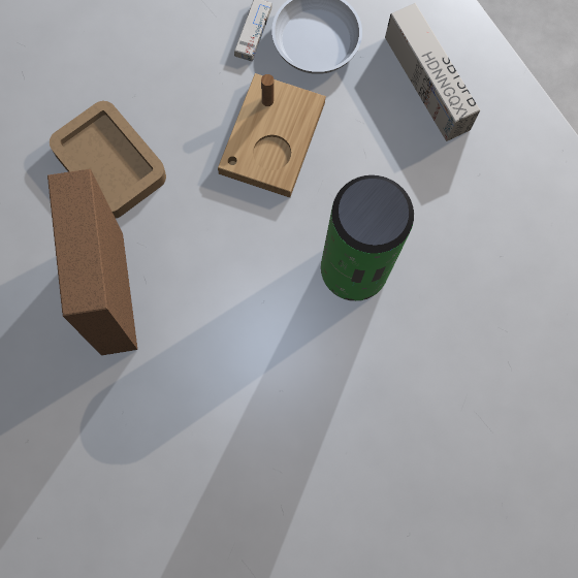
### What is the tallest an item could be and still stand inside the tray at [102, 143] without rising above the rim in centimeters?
Roughly 0.8cm.

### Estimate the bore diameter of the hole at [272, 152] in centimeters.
Roughly 3.0cm.

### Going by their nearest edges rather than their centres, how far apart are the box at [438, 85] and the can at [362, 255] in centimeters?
Roughly 10.7cm.

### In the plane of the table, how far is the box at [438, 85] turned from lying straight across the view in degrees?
Roughly 63 degrees.

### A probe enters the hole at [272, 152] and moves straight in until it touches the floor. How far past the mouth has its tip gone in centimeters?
Roughly 0.4cm.

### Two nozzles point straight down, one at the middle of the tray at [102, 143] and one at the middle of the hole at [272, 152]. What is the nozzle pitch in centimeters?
Roughly 13.0cm.

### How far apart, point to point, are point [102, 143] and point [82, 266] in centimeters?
Roughly 18.8cm.

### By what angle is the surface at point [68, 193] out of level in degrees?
Roughly 0 degrees.

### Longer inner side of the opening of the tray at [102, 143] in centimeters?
Roughly 6.6cm.

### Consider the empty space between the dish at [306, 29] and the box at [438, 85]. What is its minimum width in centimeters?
Roughly 2.1cm.

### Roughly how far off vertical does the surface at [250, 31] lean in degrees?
Roughly 90 degrees.

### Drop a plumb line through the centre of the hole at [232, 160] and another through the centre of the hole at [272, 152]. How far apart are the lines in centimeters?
Roughly 3.2cm.

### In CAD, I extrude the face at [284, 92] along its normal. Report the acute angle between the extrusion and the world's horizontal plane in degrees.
Roughly 90 degrees.

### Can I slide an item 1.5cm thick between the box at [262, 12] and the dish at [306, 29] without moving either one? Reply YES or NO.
NO.

